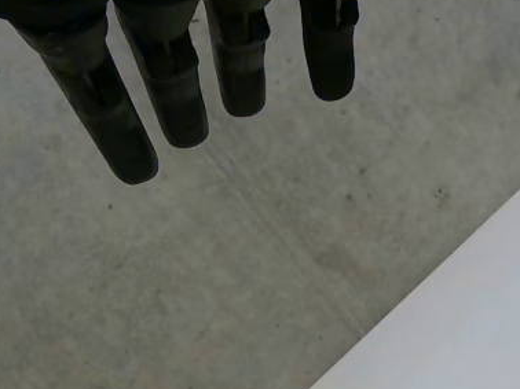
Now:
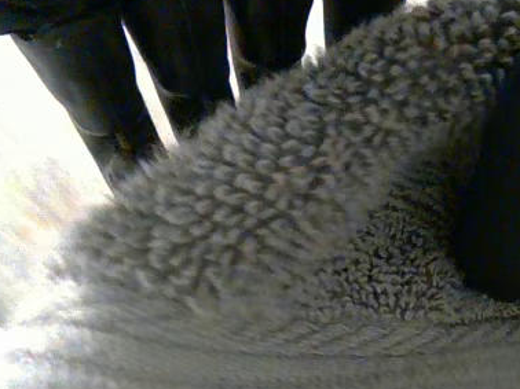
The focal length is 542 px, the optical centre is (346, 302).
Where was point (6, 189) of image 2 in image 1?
out of view
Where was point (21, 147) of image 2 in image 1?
out of view
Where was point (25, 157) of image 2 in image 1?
out of view
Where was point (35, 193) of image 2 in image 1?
out of view
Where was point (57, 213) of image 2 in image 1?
out of view
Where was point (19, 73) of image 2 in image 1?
out of view
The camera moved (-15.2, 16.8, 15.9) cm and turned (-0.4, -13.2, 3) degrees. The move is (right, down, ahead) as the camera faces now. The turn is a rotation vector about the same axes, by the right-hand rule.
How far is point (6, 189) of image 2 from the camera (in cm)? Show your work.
Same point in image 1: out of view, so can't triangulate
Estimated depth ≈ 44.8 cm
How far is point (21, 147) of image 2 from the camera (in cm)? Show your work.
Same point in image 1: out of view, so can't triangulate
Estimated depth ≈ 44.9 cm
